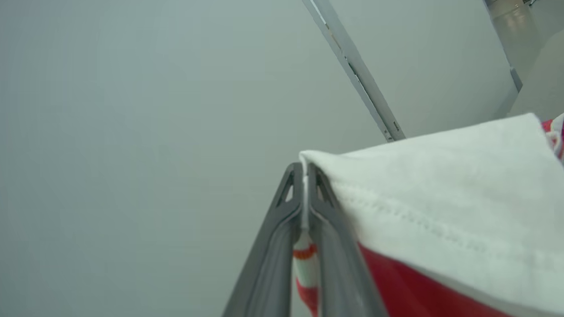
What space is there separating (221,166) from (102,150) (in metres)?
0.20

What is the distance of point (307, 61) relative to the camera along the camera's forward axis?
630mm

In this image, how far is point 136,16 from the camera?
18.26 inches

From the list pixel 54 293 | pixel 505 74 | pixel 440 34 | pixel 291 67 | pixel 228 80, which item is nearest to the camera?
pixel 54 293

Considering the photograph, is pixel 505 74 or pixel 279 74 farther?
pixel 505 74

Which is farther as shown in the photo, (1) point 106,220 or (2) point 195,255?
(2) point 195,255

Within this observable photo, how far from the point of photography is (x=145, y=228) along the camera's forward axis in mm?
438

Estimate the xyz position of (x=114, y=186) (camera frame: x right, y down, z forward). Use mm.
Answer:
(-278, 47, 421)

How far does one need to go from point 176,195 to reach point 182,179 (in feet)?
0.10

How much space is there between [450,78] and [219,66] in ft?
2.77

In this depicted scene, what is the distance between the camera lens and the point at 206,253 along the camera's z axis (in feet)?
1.58

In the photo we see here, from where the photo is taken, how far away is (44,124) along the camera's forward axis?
38.1 centimetres

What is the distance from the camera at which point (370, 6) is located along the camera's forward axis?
730 millimetres

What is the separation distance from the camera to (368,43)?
2.353 ft

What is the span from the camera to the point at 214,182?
0.50m

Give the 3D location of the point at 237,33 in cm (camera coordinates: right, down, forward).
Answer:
(-9.9, -28.2, 55.6)

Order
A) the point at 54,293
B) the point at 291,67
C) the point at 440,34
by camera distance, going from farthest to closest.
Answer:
the point at 440,34, the point at 291,67, the point at 54,293

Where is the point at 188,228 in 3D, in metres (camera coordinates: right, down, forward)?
(-0.174, 0.131, 0.469)

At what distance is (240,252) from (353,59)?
23.16 inches

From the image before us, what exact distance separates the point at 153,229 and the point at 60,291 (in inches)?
6.05

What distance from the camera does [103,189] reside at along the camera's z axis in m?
0.41

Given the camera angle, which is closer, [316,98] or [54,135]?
[54,135]

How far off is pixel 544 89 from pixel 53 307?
4.008 ft
